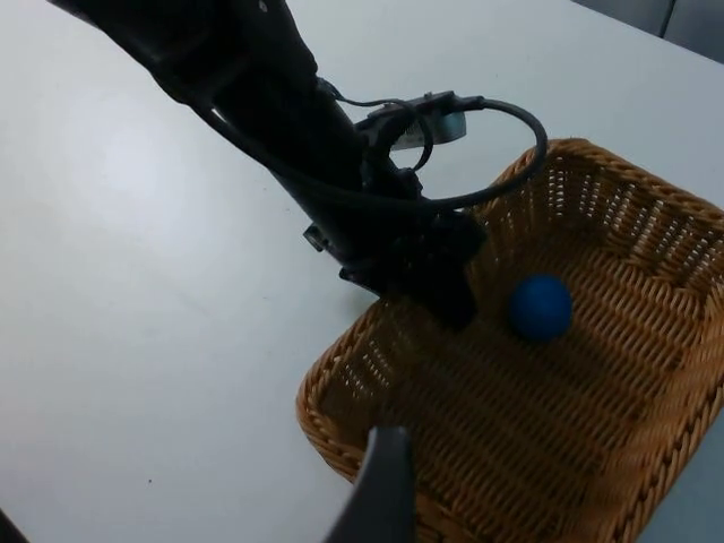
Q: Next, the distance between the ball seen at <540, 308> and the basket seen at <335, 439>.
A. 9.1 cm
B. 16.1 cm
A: B.
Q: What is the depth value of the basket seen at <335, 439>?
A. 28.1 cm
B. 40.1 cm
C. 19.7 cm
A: B.
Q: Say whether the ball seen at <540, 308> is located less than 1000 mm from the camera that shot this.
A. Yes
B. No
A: A.
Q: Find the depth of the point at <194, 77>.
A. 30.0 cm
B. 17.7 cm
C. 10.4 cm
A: A.
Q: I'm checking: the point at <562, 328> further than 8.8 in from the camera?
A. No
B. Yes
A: B.
